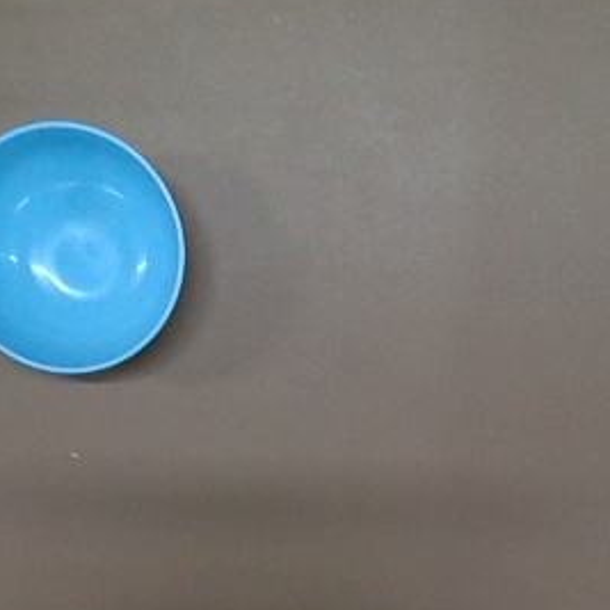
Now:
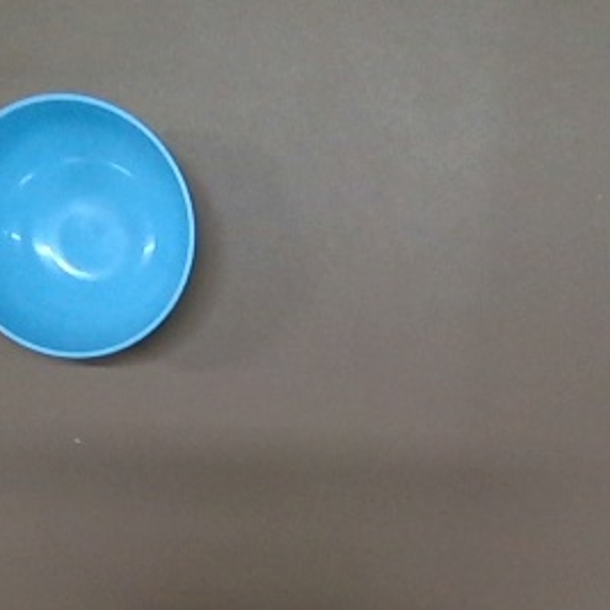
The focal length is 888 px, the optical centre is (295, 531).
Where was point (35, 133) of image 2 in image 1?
[30, 159]
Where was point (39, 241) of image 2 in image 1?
[36, 262]
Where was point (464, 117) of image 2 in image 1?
[443, 137]
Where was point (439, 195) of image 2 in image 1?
[420, 211]
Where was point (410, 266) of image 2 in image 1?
[393, 280]
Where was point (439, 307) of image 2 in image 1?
[423, 319]
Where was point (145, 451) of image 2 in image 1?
[140, 463]
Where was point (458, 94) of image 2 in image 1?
[436, 115]
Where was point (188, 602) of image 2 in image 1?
out of view
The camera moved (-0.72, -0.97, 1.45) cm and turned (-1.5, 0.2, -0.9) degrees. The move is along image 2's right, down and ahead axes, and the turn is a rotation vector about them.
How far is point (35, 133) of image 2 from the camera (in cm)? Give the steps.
Same point in image 1: (30, 159)
Lens distortion: small
Corrected for the turn = (30, 159) rotated by (1.5, -0.2, 0.9) degrees = (30, 127)
Shift in y = 127 - 133 = -6 px, too small to triangulate
Depth by eye ≈ 47.6 cm
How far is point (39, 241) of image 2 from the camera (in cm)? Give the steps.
Same point in image 1: (36, 262)
Lens distortion: small
Corrected for the turn = (36, 262) rotated by (1.5, -0.2, 0.9) degrees = (35, 232)
Shift in y = 232 - 241 = -9 px, too small to triangulate
Depth by eye ≈ 50.8 cm
